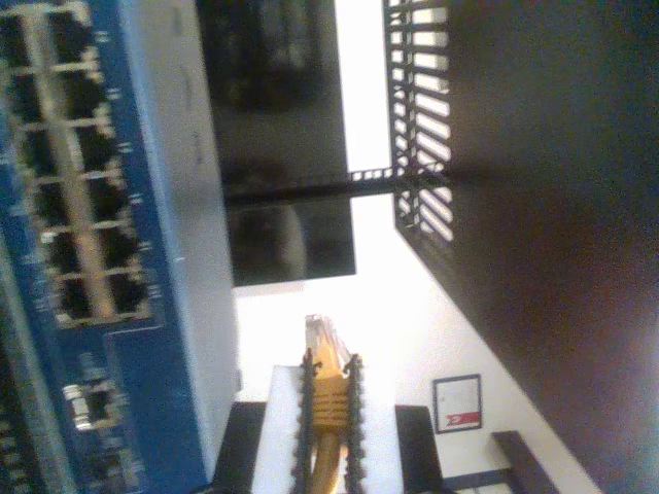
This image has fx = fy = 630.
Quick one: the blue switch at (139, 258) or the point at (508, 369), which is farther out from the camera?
the point at (508, 369)
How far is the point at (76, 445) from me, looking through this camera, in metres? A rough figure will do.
I'd estimate 0.19 metres.
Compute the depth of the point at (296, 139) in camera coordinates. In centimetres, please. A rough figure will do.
Somewhere near 109 centimetres.
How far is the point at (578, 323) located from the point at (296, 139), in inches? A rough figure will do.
It comes to 35 inches.
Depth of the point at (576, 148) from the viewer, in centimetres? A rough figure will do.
Depth: 24 centimetres.
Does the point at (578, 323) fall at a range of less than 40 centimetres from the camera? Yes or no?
Yes
